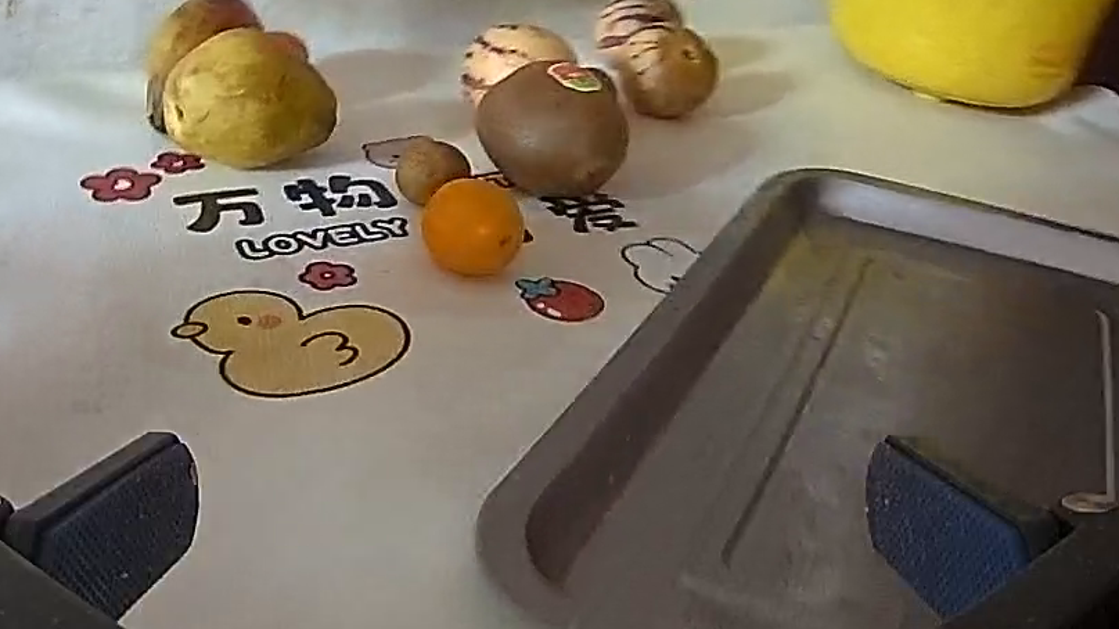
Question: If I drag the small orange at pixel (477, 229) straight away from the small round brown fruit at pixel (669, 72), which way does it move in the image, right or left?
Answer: Left.

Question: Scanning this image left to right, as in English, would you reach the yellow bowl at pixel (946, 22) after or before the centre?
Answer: After.

